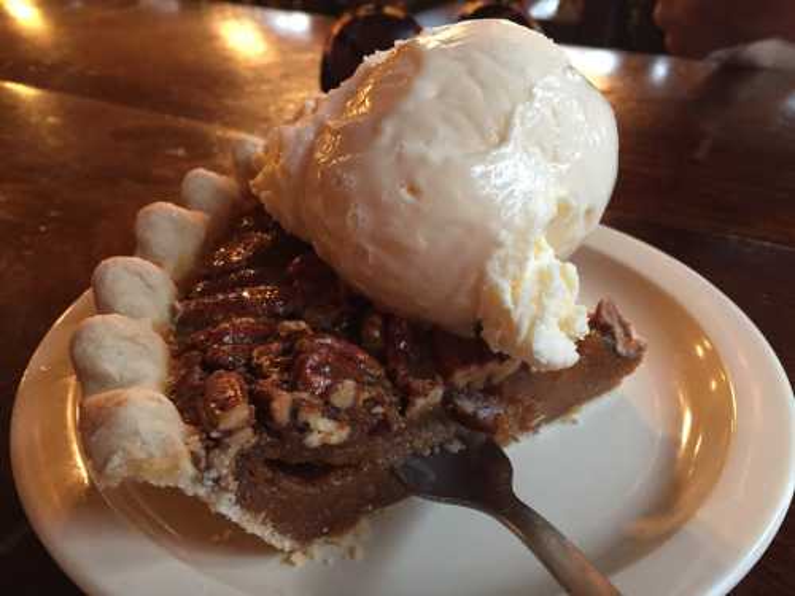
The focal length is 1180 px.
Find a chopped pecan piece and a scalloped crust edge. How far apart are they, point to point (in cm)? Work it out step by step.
Chopped pecan piece: at (236, 305), depth ≈ 27.5 cm
Scalloped crust edge: at (139, 401), depth ≈ 24.1 cm
Gap in the image plane ≈ 2.5 cm
Depth gap = 27.5 − 24.1 = 3.4 cm
Straight-line distance = √(gap in the image plane² + depth gap²) = √(2.5² + 3.4²) = 4.2 cm
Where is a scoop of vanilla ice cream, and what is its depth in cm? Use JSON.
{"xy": [455, 183], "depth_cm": 25.4}
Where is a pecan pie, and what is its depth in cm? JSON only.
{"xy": [286, 375], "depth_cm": 25.4}
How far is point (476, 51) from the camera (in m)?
0.268
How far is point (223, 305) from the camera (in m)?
0.277
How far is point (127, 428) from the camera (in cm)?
23.6
